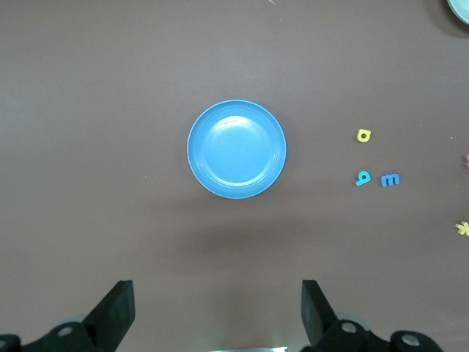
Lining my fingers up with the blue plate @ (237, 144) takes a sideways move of 1.0 cm to the right.
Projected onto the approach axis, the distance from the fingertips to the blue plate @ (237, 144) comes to 42.8 cm.
